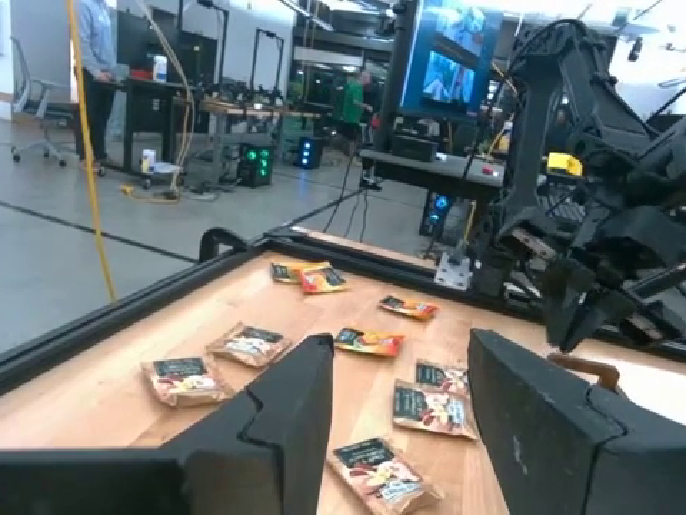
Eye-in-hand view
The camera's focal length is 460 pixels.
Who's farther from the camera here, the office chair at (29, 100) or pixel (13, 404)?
office chair at (29, 100)
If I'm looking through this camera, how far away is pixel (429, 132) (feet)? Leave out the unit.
4.3
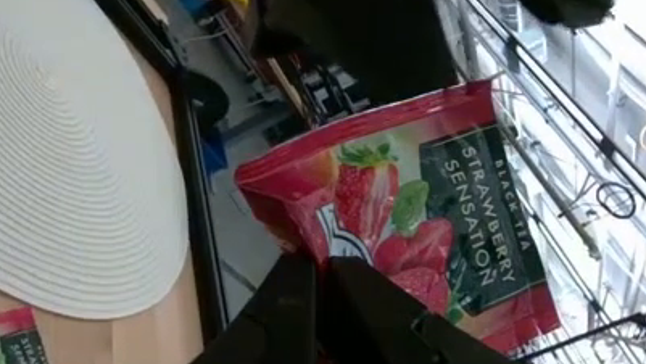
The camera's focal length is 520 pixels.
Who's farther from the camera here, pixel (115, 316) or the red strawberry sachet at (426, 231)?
pixel (115, 316)
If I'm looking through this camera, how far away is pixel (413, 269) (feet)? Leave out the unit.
0.4
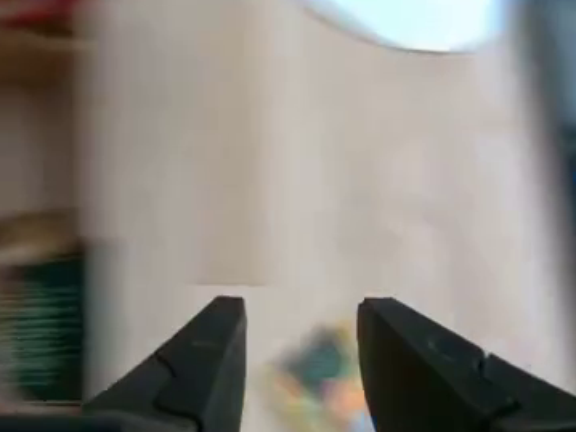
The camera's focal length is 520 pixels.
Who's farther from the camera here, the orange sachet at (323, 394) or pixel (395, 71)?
pixel (395, 71)
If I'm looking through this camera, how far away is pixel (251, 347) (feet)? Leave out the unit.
0.9
